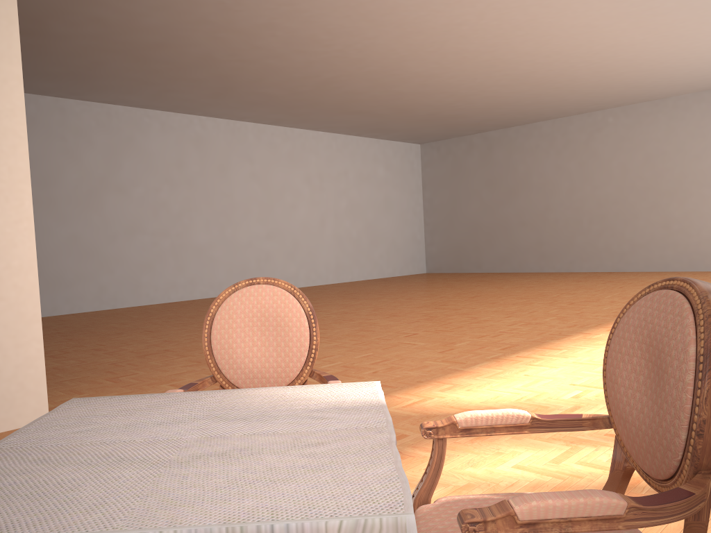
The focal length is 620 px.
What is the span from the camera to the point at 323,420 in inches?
48.5

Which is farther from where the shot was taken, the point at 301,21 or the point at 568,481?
the point at 301,21

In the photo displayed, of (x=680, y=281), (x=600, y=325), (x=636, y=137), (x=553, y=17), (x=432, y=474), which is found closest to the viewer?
(x=680, y=281)

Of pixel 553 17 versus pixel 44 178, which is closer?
pixel 553 17

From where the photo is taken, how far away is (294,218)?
15400 mm

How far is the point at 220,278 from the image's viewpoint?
13.8 m

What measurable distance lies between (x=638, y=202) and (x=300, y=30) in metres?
9.91

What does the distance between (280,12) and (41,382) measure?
18.6ft

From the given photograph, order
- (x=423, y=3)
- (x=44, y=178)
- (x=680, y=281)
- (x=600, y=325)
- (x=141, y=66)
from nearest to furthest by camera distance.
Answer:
1. (x=680, y=281)
2. (x=600, y=325)
3. (x=423, y=3)
4. (x=141, y=66)
5. (x=44, y=178)

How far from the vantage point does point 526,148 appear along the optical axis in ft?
54.6

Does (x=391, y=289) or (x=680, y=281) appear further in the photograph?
(x=391, y=289)

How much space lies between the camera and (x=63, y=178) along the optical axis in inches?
449

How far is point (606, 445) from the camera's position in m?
2.95

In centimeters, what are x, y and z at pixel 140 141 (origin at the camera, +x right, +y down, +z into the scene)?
(-436, -268, 1248)

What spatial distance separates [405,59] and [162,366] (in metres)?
6.73

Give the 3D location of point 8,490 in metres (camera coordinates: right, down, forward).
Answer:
(-0.53, 0.33, 0.94)

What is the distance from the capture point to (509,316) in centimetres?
783

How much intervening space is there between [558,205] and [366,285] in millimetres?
5586

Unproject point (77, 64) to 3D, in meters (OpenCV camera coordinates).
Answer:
(-4.28, -3.22, 9.48)

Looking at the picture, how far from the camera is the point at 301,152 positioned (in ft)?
51.2

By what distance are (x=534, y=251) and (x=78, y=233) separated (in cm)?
1128

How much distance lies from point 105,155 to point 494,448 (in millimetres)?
11004

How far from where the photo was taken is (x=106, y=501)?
88cm
